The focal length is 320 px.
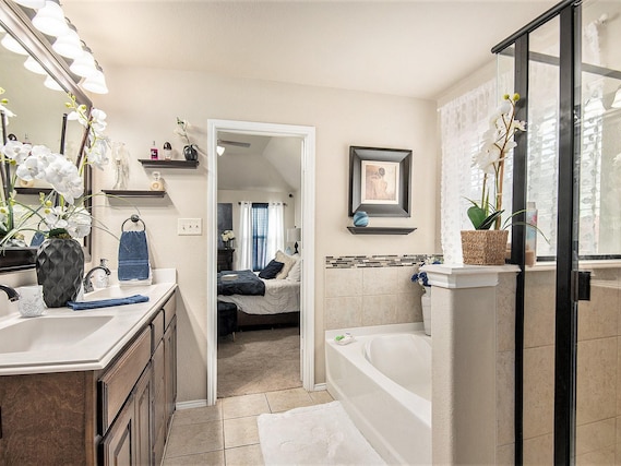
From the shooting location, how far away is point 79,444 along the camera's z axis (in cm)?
76

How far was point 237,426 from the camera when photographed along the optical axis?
2067mm

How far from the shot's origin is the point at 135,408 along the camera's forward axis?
1.12m

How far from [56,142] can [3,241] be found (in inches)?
25.9

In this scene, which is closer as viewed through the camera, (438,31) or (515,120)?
(515,120)

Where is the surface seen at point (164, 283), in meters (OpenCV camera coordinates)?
(-1.04, 0.36, 2.22)

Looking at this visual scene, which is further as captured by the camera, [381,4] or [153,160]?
[153,160]

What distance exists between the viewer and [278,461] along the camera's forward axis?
173 cm

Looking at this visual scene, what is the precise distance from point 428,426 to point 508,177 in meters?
1.15

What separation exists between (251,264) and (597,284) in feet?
20.4

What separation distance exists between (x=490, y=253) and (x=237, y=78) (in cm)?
212

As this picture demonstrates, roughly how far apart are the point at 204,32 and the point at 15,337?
1.81 m

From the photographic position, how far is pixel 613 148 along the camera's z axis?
106cm

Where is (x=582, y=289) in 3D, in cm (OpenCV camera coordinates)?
(90, 19, 107)

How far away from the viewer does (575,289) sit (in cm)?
108

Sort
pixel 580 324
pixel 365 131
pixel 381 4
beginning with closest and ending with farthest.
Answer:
pixel 580 324 → pixel 381 4 → pixel 365 131

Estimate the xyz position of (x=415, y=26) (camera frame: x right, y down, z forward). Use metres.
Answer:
(0.60, -1.19, 1.83)

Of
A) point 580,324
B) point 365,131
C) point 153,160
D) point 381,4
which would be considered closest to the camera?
point 580,324

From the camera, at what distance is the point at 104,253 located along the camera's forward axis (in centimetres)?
218

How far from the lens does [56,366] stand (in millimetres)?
743

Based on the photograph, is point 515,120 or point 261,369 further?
point 261,369

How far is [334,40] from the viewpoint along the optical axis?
196 cm

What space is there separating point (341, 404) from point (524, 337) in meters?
1.46
